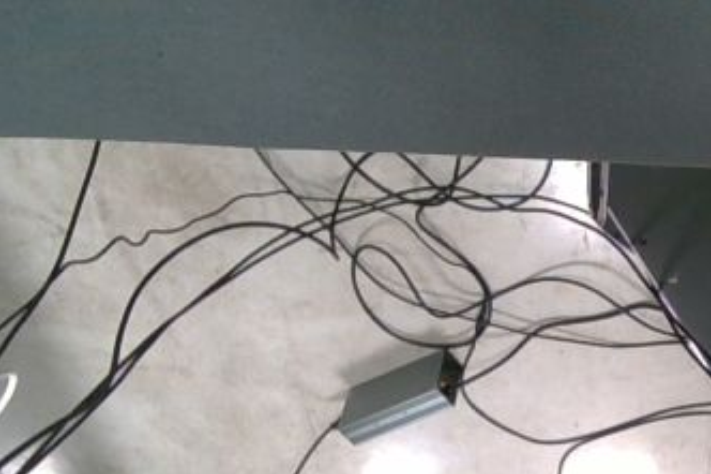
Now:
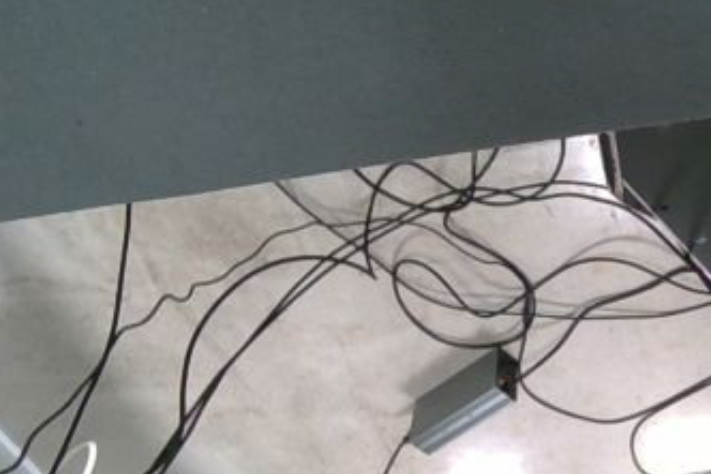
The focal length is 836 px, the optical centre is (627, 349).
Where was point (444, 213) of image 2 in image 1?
[418, 206]
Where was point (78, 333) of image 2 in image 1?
[8, 258]
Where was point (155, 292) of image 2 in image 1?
[103, 231]
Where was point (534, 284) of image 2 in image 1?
[493, 293]
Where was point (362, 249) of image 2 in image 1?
[329, 228]
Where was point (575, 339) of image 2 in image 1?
[523, 355]
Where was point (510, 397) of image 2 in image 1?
[449, 401]
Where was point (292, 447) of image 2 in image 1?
[213, 414]
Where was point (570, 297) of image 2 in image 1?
[527, 312]
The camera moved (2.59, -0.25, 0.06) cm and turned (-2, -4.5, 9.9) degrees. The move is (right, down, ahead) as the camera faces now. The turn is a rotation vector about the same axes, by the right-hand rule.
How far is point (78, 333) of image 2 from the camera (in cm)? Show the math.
Match in image 1: (8, 258)
Lens distortion: too large to triangulate
Estimated depth ≈ 134.6 cm
